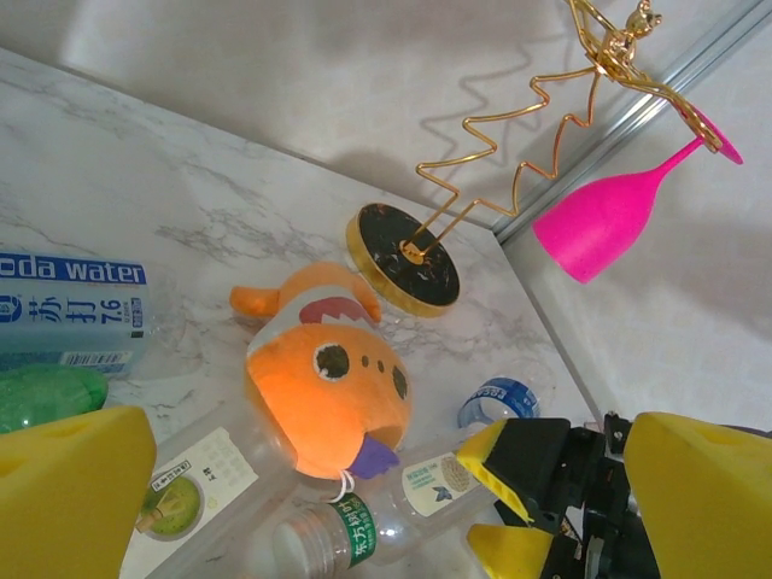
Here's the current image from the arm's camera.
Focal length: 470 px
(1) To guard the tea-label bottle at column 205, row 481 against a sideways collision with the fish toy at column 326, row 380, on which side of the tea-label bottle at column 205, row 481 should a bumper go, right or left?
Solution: right
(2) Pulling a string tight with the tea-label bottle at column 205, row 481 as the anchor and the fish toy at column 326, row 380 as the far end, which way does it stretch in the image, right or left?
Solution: right
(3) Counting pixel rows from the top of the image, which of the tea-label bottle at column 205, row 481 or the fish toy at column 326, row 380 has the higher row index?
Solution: the tea-label bottle
